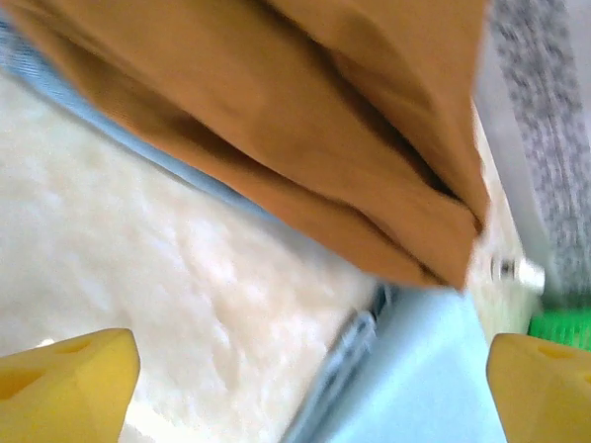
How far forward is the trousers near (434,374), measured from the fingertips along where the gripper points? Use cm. Approximately 14 cm
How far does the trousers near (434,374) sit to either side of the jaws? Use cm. Right: 9 cm
